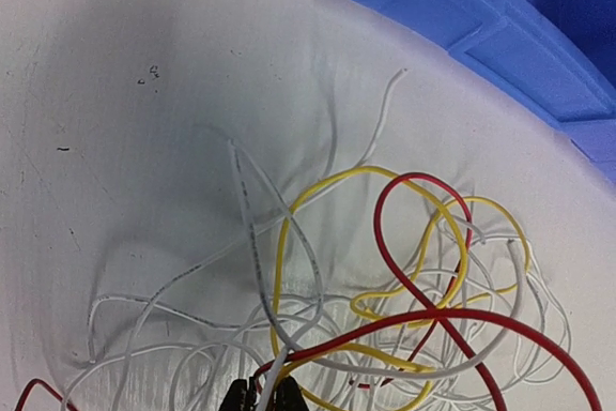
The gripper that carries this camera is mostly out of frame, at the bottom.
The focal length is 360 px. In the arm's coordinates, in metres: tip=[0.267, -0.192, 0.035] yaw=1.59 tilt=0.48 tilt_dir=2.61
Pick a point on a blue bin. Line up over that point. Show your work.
Blue bin: pixel (528, 20)
Going straight down, the gripper lands at: (238, 348)
Error right in the image: about 0.077 m
Error up in the image: about 0.111 m
Image right, in the arm's axes = (cos(yaw), sin(yaw)) = (cos(1.59), sin(1.59)) = (-0.019, 1.000)
Image up, in the arm's axes = (-sin(yaw), cos(yaw)) = (-1.000, -0.019)
Move = error right * image right + error up * image up = 0.077 * (-0.019, 1.000) + 0.111 * (-1.000, -0.019) = (-0.112, 0.075) m
Goal = tip + move = (0.267, -0.192) + (-0.112, 0.075) = (0.155, -0.117) m
Length of the move = sqrt((-0.112)^2 + 0.075^2) = 0.135 m
Lined up to begin with (within 0.02 m)? 0.135 >= 0.02, so no
